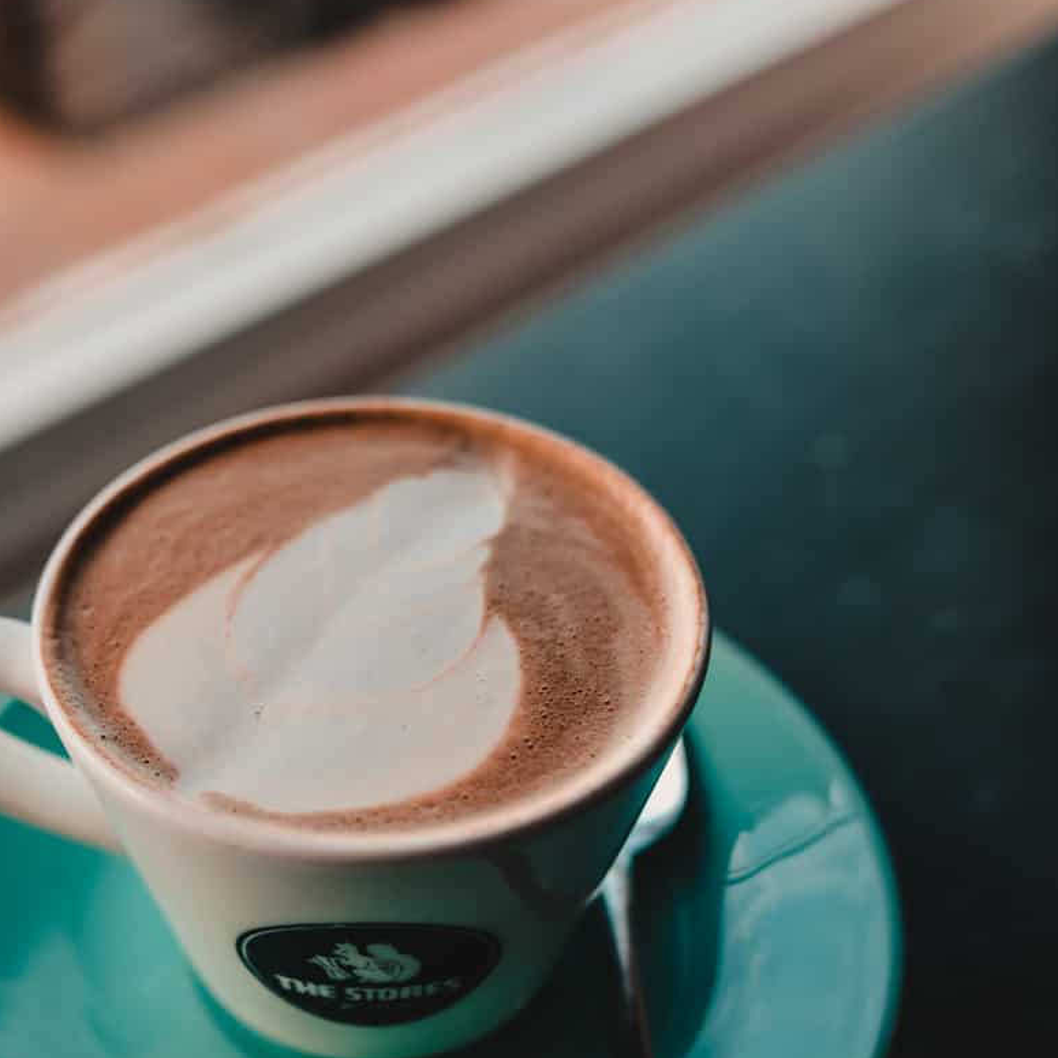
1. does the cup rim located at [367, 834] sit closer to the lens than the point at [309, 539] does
yes
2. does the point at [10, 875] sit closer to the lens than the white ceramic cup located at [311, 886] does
no
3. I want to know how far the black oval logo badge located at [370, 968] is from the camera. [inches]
approximately 13 inches
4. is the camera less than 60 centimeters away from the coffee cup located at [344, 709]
yes
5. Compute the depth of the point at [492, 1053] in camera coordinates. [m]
approximately 0.36 meters
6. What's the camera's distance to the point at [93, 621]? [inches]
approximately 14 inches
